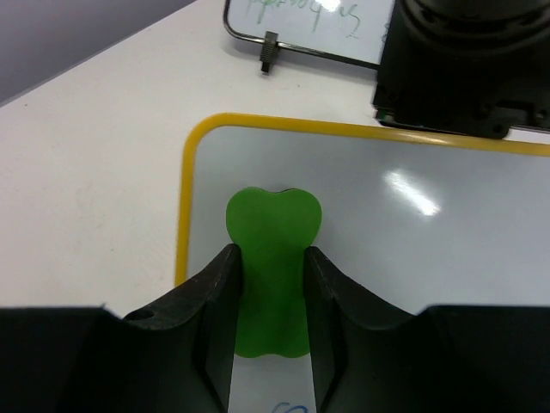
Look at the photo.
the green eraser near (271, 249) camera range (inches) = 5.4
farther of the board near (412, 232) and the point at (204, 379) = board near (412, 232)
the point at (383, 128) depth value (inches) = 6.2
